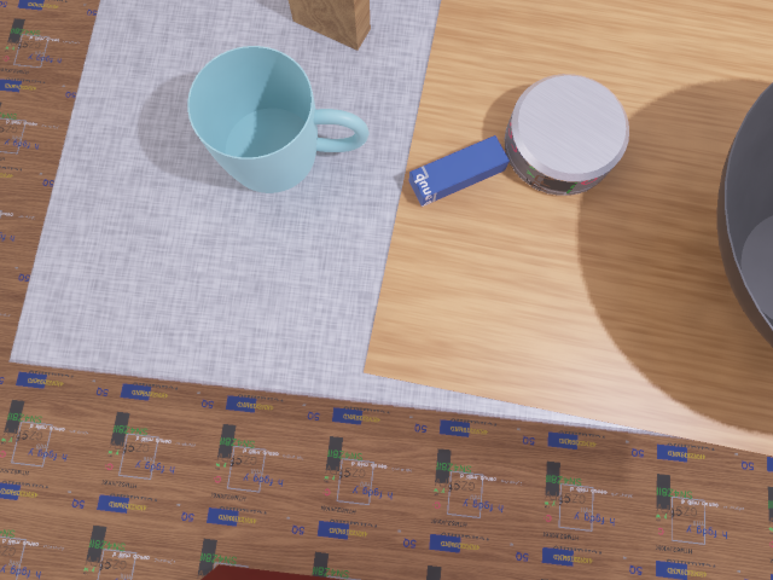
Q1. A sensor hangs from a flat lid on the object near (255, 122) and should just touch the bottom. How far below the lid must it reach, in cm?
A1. 6.8

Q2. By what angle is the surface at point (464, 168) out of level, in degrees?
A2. 0

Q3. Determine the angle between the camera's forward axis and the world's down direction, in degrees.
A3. 13

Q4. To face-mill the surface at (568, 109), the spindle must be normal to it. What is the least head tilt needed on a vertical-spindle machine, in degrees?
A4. 0

